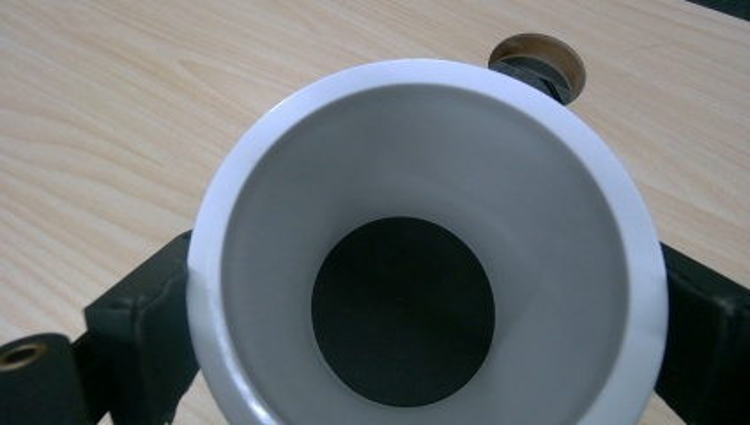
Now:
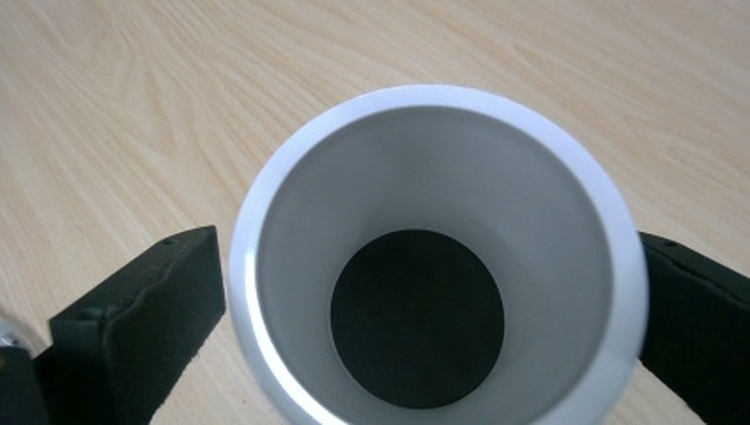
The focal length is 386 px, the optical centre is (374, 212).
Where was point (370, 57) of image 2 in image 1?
[17, 110]
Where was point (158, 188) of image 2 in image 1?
out of view
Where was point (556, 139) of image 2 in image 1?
moved
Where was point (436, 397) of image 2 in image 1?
moved
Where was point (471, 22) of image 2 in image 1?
[133, 43]
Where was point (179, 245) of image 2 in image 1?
on the gripper
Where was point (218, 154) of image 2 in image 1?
out of view
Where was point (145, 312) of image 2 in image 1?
on the gripper
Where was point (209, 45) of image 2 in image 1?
out of view
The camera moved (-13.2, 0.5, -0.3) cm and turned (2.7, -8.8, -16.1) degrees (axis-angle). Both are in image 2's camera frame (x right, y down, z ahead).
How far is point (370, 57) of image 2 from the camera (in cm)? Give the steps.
Same point in image 1: (17, 110)
Lens distortion: small
With the camera's turn undone = (17, 110) rotated by (-2.7, 8.8, 16.1) degrees = (151, 64)
Parallax in x = 151 - 370 = -219 px
Pixels from centre = 151 - 374 = -223 px
Depth = (focal length * move right - pixels from centre * move ahead) / parallax = (386 * (-13.2) - (-223) * (-0.3)) / (-219) = (-5095.2 - 66.9) / (-219) = -5162.1 / (-219) = 23.6 cm
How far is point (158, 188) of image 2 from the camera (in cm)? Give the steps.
Same point in image 1: out of view, so can't triangulate
Depth by eye ≈ 20.5 cm
